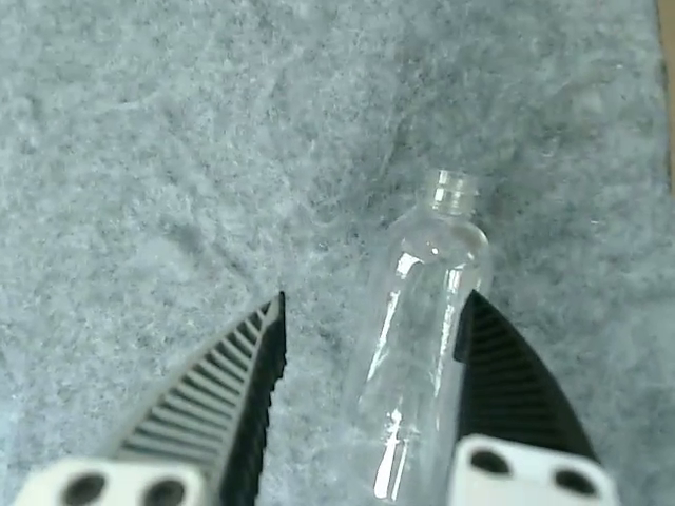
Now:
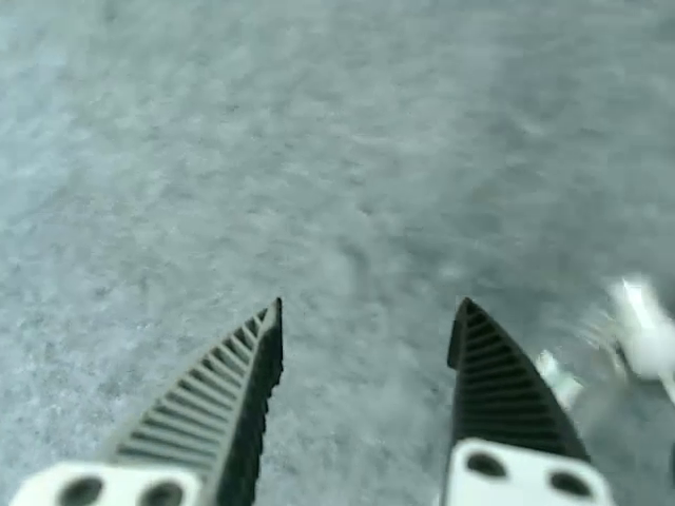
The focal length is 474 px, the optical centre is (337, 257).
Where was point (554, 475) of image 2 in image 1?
on the gripper
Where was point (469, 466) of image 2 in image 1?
on the gripper
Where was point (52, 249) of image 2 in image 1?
out of view
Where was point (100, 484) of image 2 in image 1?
on the gripper
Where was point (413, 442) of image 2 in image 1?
[328, 410]
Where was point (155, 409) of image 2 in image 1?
on the gripper
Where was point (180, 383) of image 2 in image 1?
on the gripper
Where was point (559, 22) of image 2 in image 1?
out of view
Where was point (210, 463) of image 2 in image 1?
on the gripper
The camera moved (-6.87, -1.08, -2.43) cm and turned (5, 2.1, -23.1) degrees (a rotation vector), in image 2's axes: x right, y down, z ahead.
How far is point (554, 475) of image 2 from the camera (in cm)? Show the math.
In image 1: it moves with the camera, so can't triangulate
Depth ≈ 7.4 cm
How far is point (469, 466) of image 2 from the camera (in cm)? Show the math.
In image 1: it moves with the camera, so can't triangulate
Depth ≈ 7.6 cm
